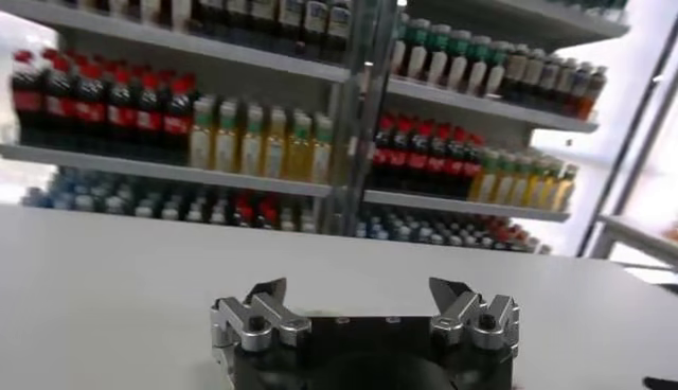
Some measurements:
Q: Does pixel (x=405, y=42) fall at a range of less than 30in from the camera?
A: no
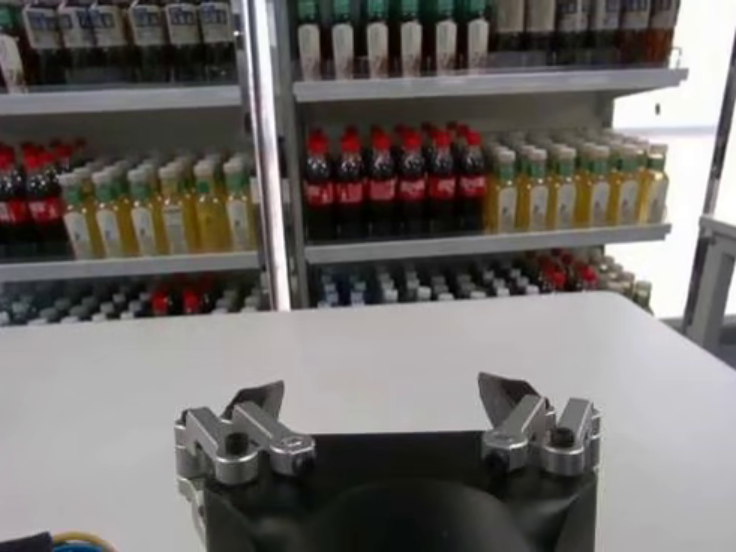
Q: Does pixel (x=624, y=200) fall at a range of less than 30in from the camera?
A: no
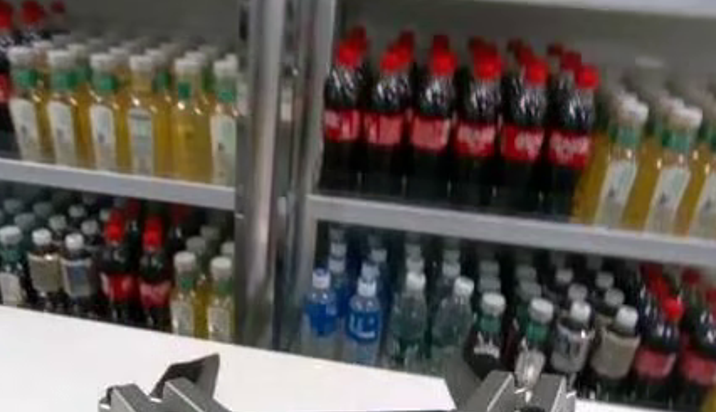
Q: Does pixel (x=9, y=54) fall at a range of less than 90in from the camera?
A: yes
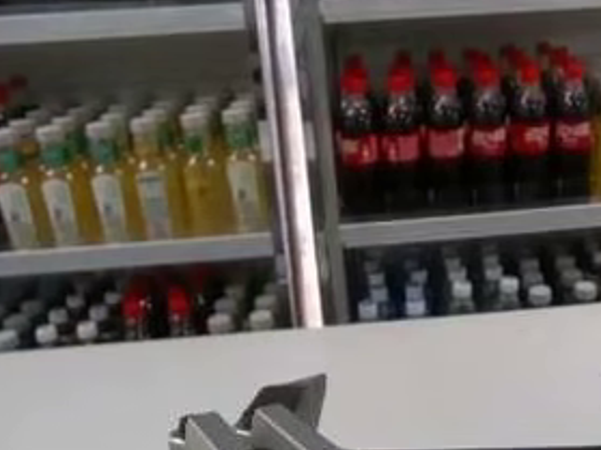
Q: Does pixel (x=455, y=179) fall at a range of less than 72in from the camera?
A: yes
